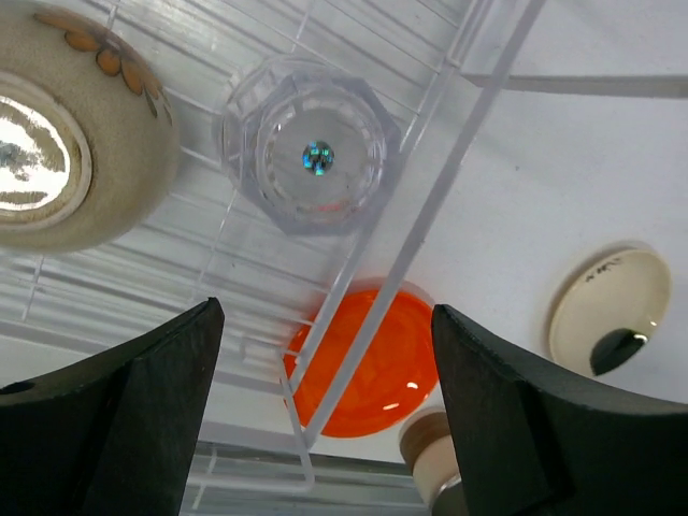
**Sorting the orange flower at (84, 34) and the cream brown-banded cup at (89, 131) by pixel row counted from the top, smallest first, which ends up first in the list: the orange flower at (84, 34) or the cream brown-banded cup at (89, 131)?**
the orange flower

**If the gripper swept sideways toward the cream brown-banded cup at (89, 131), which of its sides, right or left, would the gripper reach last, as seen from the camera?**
left

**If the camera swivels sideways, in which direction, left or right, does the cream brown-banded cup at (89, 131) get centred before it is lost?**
left

